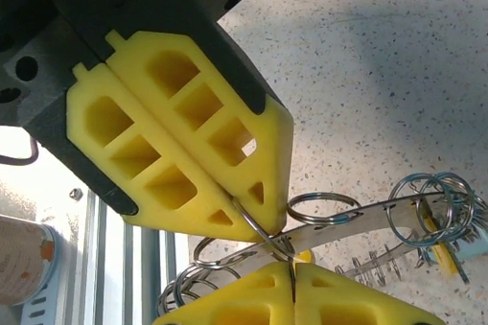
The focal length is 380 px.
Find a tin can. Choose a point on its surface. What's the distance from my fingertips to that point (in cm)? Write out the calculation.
Where the fingertips would meet: at (295, 283), depth: about 9.3 cm
Tin can: at (18, 247), depth: about 31.1 cm
Ahead = object depth - fingertip depth = 31.1 - 9.3 = 21.8 cm
Right of the fingertips: about -22.9 cm
Down from the fingertips: about 5.3 cm
Total distance = sqrt(ahead^2 + right^2 + down^2) = sqrt(21.8^2 + (-22.9)^2 + 5.3^2) = 32.1 cm
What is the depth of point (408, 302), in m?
0.23
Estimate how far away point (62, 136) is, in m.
0.09
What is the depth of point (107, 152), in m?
0.09
